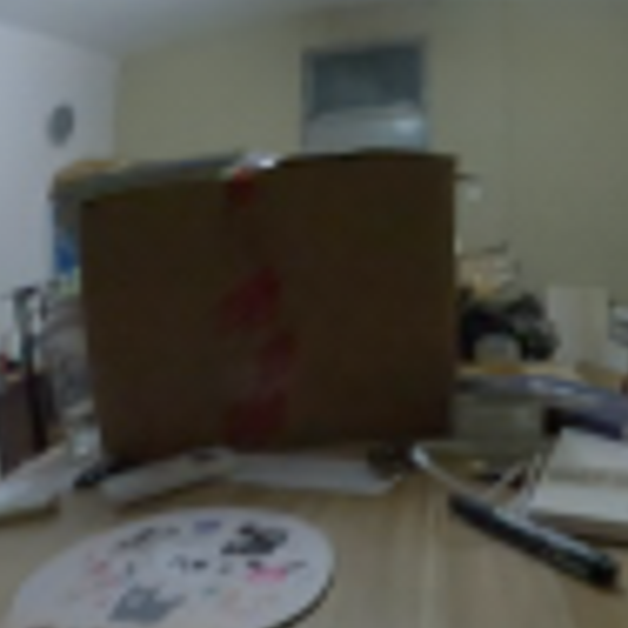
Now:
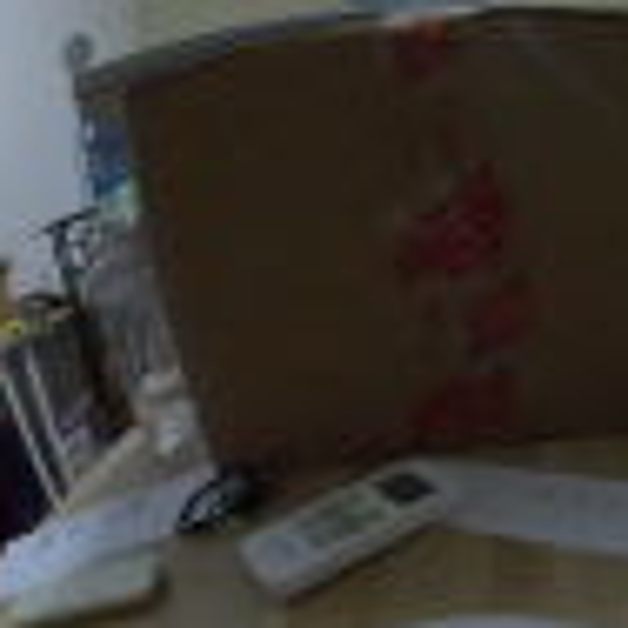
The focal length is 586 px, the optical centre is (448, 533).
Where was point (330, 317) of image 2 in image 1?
[178, 356]
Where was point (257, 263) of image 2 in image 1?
[139, 321]
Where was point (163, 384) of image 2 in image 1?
[82, 409]
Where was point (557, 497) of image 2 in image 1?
[297, 466]
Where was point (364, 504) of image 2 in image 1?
[179, 464]
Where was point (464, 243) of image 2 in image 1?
[256, 311]
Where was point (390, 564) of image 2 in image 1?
[184, 493]
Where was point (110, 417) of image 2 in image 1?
hidden
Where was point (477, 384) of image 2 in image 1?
[264, 402]
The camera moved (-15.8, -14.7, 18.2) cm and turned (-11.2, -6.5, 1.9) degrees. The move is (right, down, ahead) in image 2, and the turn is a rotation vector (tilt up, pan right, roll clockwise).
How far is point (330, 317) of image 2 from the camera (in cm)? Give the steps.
Match in image 1: (178, 356)
Lens distortion: too large to triangulate
Estimated depth ≈ 36.3 cm
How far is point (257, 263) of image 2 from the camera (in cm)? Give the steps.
Match in image 1: (139, 321)
Lens distortion: too large to triangulate
Estimated depth ≈ 33.7 cm
